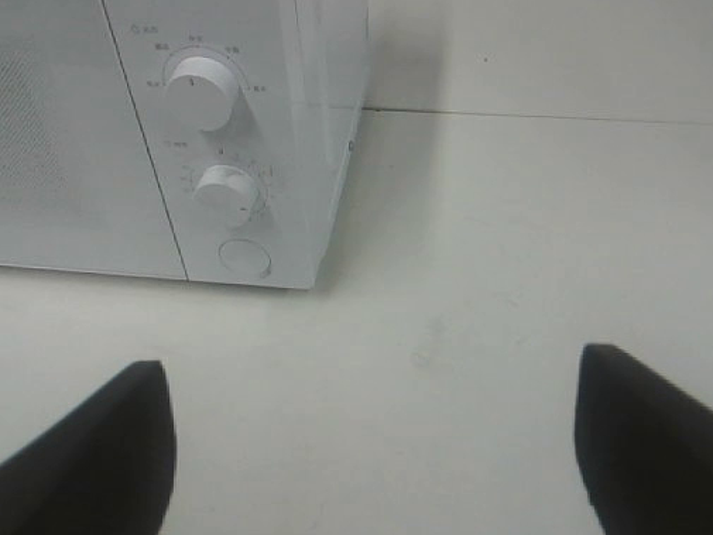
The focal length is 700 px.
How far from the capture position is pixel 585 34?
0.751m

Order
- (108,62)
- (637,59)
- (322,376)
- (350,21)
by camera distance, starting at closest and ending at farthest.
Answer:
(108,62), (322,376), (350,21), (637,59)

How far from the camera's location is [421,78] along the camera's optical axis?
0.691m

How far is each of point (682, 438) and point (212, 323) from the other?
418 mm

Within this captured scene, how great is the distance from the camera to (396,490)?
410mm

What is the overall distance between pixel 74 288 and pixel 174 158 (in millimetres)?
144

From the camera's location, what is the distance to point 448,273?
522 millimetres

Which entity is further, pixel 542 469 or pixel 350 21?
pixel 350 21

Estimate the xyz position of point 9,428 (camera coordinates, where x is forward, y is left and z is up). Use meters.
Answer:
(0.431, 0.205, -0.095)

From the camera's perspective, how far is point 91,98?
0.406 m

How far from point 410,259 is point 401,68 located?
260 millimetres

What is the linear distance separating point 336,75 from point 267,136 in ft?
0.426

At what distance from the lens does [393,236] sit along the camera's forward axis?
54.6 centimetres

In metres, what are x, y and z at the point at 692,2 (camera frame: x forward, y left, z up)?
(0.805, -0.390, 0.308)

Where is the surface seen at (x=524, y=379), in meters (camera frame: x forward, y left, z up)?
(0.461, -0.108, -0.071)

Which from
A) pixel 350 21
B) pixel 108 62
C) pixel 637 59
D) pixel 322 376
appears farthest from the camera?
pixel 637 59

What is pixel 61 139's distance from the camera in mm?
432

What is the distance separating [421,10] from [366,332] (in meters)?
0.452

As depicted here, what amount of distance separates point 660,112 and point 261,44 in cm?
44.9

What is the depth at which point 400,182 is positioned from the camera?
1.926 feet

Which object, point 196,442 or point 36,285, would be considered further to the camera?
point 36,285

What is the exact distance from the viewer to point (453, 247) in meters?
0.539

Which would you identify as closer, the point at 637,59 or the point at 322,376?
the point at 322,376
